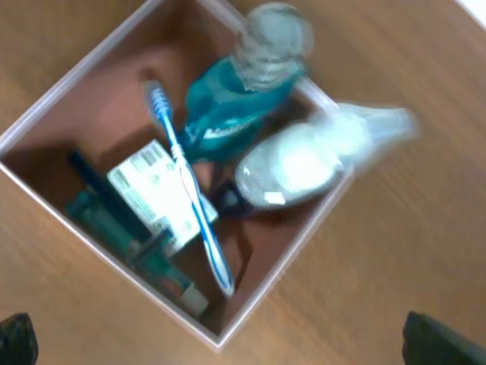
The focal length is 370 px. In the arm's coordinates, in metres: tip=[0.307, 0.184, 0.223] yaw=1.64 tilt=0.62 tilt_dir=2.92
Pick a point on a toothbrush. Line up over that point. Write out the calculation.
Toothbrush: at (155, 97)
Where the gripper would land: (158, 282)
Offset right in the picture ≈ -0.009 m
Offset up in the picture ≈ 0.154 m
Picture right, in the arm's axes = (cos(yaw), sin(yaw)) = (cos(1.64), sin(1.64)) = (-0.069, 0.998)
Picture up, in the arm's axes = (-sin(yaw), cos(yaw)) = (-0.998, -0.069)
Move = offset right × picture right + offset up × picture up = -0.009 × (-0.069, 0.998) + 0.154 × (-0.998, -0.069) = (-0.153, -0.020) m
Goal = tip + move = (0.307, 0.184) + (-0.153, -0.020) = (0.154, 0.164) m
Distance to move = √((-0.153)² + (-0.020)²) = 0.154 m
Lined up to begin with (within 0.02 m)? 0.154 ≥ 0.02, so no
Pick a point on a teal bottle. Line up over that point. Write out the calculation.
Teal bottle: at (240, 90)
Where the gripper would land: (158, 282)
Offset right in the picture ≈ 0.035 m
Offset up in the picture ≈ 0.117 m
Picture right, in the arm's axes = (cos(yaw), sin(yaw)) = (cos(1.64), sin(1.64)) = (-0.069, 0.998)
Picture up, in the arm's axes = (-sin(yaw), cos(yaw)) = (-0.998, -0.069)
Move = offset right × picture right + offset up × picture up = 0.035 × (-0.069, 0.998) + 0.117 × (-0.998, -0.069) = (-0.119, 0.027) m
Goal = tip + move = (0.307, 0.184) + (-0.119, 0.027) = (0.188, 0.211) m
Distance to move = √((-0.119)² + 0.027²) = 0.122 m
Lined up to begin with (within 0.02 m)? 0.122 ≥ 0.02, so no
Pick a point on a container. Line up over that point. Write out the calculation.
Container: at (88, 117)
Where the gripper would land: (158, 282)
Offset right in the picture ≈ -0.066 m
Offset up in the picture ≈ 0.142 m
Picture right, in the arm's axes = (cos(yaw), sin(yaw)) = (cos(1.64), sin(1.64)) = (-0.069, 0.998)
Picture up, in the arm's axes = (-sin(yaw), cos(yaw)) = (-0.998, -0.069)
Move = offset right × picture right + offset up × picture up = -0.066 × (-0.069, 0.998) + 0.142 × (-0.998, -0.069) = (-0.137, -0.076) m
Goal = tip + move = (0.307, 0.184) + (-0.137, -0.076) = (0.170, 0.108) m
Distance to move = √((-0.137)² + (-0.076)²) = 0.157 m
Lined up to begin with (within 0.02 m)? 0.157 ≥ 0.02, so no
